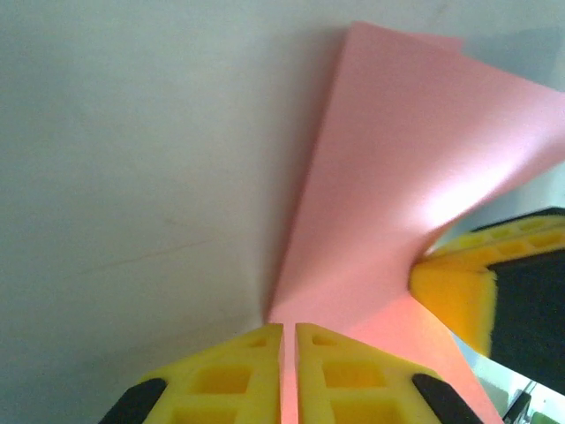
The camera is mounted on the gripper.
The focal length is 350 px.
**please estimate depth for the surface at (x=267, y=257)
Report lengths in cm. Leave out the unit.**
9.6

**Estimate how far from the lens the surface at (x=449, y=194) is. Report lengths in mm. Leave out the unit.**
154

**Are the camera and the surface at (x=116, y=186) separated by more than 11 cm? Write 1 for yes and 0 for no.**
0

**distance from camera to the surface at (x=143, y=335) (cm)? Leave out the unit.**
7.8

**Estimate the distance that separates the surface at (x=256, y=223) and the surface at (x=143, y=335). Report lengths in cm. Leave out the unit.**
3.7

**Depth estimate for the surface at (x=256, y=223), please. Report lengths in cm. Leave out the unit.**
9.0

